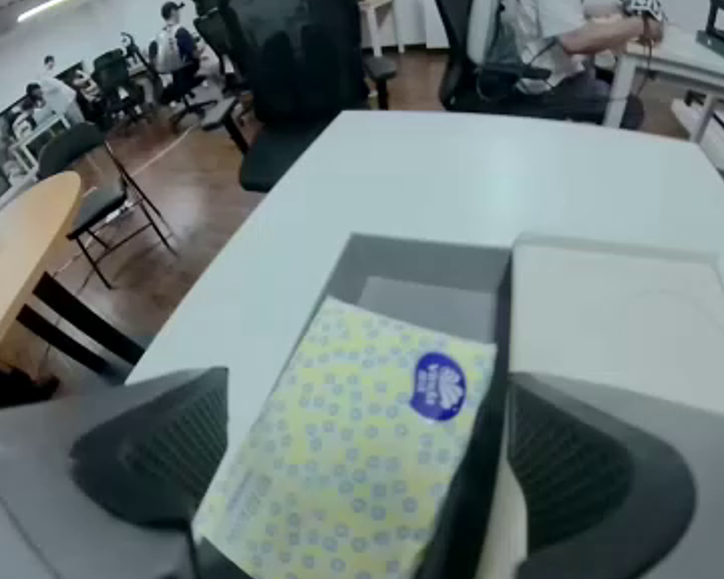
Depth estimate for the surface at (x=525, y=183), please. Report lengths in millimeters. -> 347 mm
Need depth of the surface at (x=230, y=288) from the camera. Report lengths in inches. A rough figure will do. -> 13 in
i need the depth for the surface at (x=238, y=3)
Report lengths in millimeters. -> 866 mm
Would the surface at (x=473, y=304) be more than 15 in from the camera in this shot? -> nope
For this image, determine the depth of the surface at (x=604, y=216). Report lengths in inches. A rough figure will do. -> 11 in
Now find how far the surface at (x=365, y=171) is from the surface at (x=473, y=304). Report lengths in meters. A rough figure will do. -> 0.25 m
